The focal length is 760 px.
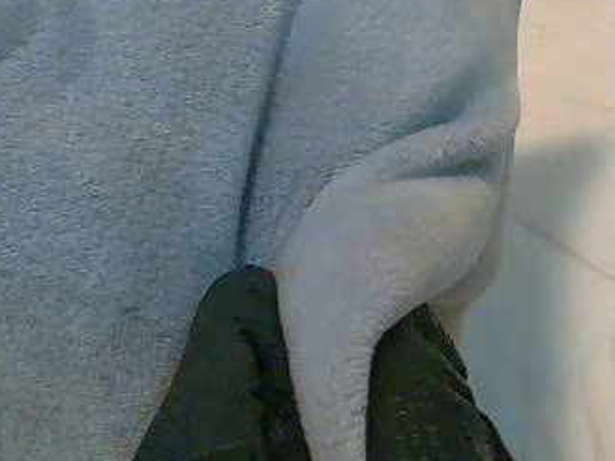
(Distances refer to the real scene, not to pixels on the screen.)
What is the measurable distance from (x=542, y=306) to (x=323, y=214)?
0.901ft

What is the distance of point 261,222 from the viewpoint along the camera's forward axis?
102 mm

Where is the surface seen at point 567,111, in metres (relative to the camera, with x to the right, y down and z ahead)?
(0.145, -0.066, 0.445)

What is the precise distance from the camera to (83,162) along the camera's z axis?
0.318ft

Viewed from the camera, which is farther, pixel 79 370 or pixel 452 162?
pixel 452 162

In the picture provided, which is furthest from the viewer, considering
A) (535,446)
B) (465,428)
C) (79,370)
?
(535,446)

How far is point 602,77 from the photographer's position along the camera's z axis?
45.9cm

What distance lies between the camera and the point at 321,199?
0.10 metres

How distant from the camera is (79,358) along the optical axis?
88 mm

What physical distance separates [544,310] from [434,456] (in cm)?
30.1

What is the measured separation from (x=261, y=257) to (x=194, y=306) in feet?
0.04

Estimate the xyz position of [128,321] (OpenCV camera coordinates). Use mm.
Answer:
(-22, 11, 92)

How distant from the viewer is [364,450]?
0.216 feet

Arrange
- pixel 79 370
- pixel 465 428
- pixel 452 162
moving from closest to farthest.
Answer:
pixel 465 428 → pixel 79 370 → pixel 452 162

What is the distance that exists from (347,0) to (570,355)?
25.6 cm

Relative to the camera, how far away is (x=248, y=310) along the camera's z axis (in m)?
0.08

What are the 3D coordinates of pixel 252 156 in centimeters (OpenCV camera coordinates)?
(-0.8, -1.0, 10.5)

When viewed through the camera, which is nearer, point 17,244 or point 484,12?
point 17,244

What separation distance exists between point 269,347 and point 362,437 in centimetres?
1.3

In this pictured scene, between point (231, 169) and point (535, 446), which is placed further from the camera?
point (535, 446)

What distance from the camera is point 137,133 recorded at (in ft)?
0.33

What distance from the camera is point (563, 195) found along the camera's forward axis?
0.40 metres
